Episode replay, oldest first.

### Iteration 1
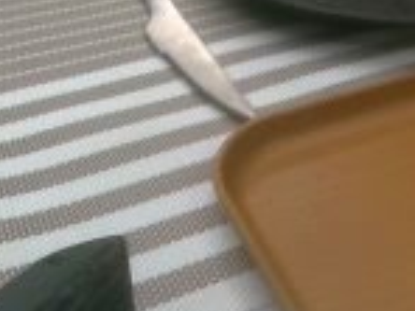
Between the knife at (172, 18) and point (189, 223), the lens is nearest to point (189, 223).

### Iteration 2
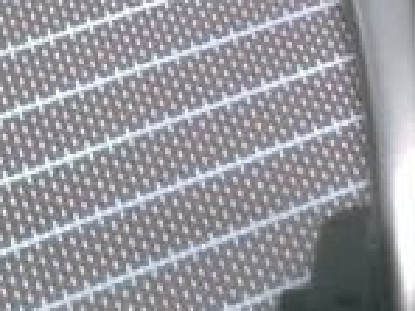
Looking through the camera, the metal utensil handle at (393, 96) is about ten centimetres away.
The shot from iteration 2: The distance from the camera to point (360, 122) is eleven centimetres.

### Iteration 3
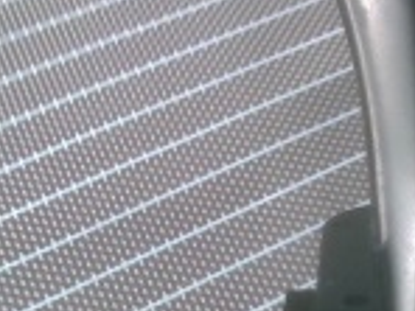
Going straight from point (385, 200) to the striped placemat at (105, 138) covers ten centimetres.
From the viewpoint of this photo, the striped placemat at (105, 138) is seventeen centimetres away.
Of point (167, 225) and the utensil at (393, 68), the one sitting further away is point (167, 225).

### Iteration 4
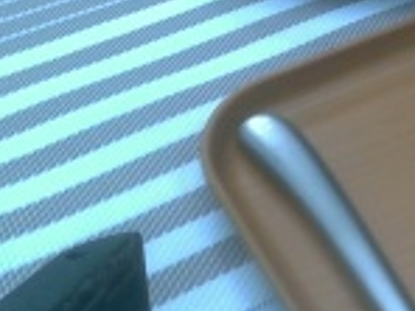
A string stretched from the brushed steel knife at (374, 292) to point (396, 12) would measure thirteen centimetres.
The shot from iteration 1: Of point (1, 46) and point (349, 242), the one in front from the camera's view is point (349, 242).
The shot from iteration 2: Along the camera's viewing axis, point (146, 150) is twelve centimetres out.
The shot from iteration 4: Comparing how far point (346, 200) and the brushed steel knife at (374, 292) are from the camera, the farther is point (346, 200).
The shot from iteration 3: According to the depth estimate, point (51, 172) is seventeen centimetres from the camera.
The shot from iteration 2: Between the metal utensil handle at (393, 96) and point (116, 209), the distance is five centimetres.
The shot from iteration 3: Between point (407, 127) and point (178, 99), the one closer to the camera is point (407, 127).
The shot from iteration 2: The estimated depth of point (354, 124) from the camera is eleven centimetres.
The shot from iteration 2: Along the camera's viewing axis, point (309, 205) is eleven centimetres out.
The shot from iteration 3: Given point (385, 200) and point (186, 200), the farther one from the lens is point (186, 200).
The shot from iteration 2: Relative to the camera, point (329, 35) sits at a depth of twelve centimetres.
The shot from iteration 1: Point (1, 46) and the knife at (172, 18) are eight centimetres apart.
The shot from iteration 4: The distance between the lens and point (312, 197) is eighteen centimetres.
